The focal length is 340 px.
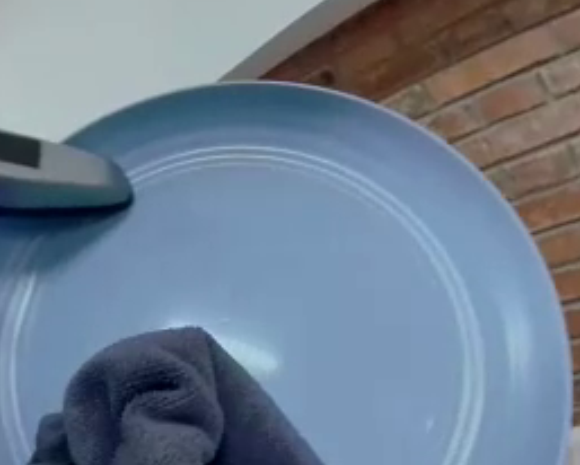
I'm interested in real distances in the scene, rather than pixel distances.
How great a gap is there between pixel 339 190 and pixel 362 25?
63.3 cm

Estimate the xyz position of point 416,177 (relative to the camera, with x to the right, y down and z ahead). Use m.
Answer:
(0.059, -0.025, 0.171)

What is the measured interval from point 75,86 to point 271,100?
35.55 inches

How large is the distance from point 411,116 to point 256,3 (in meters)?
0.33

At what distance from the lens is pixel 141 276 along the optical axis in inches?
5.70

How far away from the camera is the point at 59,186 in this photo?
0.12 meters

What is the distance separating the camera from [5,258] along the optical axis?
113 mm

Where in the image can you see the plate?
(305, 274)

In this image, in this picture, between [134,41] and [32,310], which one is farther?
[134,41]

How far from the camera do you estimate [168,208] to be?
6.40 inches

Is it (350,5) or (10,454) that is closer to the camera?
(10,454)

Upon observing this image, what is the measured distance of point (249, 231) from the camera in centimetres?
16.9

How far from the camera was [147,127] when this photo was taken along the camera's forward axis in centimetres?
16.6

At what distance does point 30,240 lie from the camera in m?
0.12

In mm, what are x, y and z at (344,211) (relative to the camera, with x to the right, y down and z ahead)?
(25, -10, 173)

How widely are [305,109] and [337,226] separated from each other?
0.06 meters

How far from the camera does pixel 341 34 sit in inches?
27.08

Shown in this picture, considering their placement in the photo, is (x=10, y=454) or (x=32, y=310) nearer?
(x=10, y=454)
